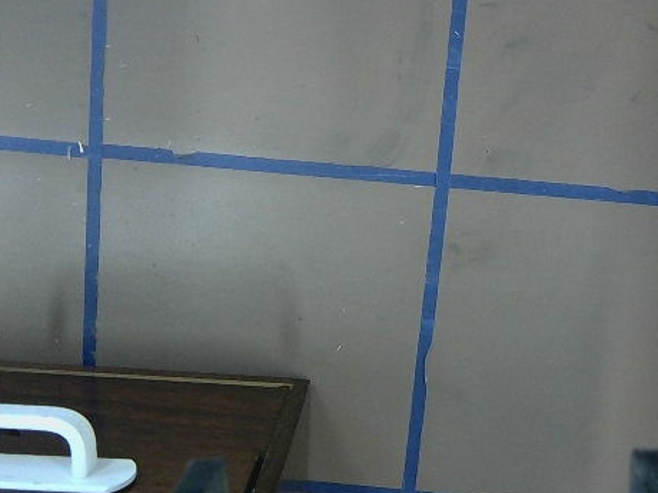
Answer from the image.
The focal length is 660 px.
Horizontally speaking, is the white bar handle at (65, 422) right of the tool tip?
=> no
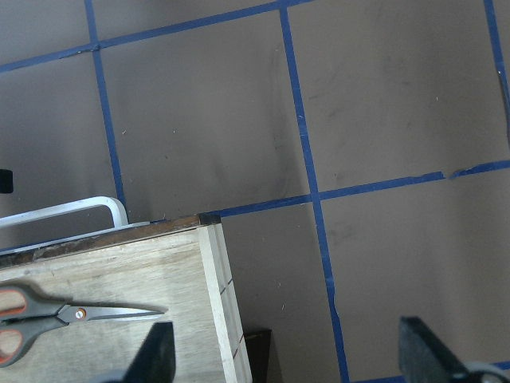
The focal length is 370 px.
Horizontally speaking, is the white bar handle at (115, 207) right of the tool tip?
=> no
